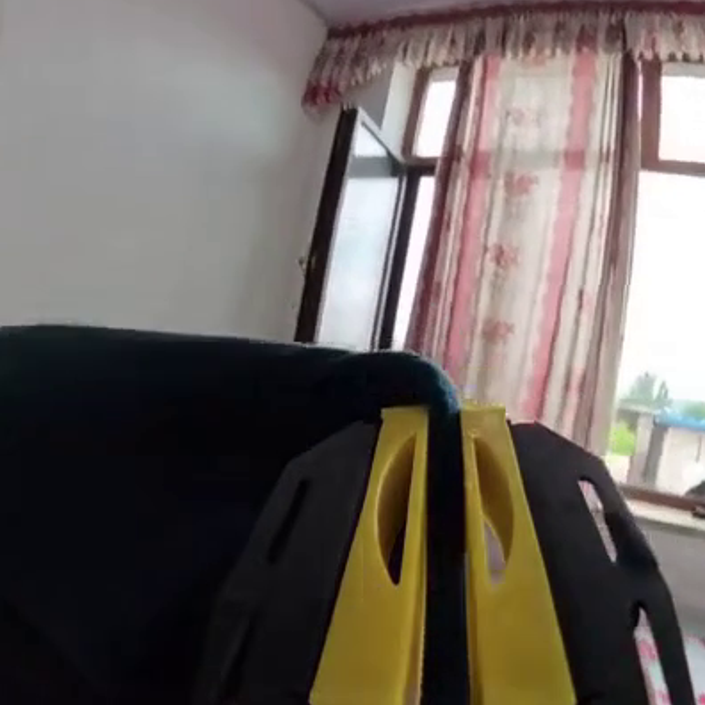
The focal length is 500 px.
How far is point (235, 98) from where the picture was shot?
6.327 ft

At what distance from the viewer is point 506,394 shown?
1770 mm

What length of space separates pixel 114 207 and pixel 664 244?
1.999 meters

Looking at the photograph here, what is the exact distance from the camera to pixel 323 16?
7.256 feet

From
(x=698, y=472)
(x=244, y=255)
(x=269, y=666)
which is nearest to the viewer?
(x=269, y=666)

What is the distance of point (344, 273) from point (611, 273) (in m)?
1.044

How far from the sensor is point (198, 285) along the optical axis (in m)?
1.929

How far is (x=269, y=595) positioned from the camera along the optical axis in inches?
2.84

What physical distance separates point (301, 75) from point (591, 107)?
1303 mm

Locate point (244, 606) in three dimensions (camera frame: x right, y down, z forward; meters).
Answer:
(-0.018, 0.039, 0.071)

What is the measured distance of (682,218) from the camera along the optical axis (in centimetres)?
163.9

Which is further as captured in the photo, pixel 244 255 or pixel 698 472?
pixel 244 255

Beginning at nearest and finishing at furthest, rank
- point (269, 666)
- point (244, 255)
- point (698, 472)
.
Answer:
point (269, 666) < point (698, 472) < point (244, 255)

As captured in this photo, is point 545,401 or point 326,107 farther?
point 326,107

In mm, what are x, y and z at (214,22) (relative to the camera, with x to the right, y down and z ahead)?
(-580, -1315, 1761)

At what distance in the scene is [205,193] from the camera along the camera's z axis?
1.893m

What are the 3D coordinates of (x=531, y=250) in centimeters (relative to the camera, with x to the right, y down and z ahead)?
(65.3, -39.3, 176.8)

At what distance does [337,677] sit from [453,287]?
191.4cm

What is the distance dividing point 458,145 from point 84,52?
4.720 feet

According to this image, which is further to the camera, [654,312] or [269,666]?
[654,312]

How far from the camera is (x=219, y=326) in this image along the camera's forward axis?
2.041 meters

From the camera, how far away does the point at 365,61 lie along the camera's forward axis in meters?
2.141

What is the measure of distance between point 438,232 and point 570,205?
52.8 centimetres
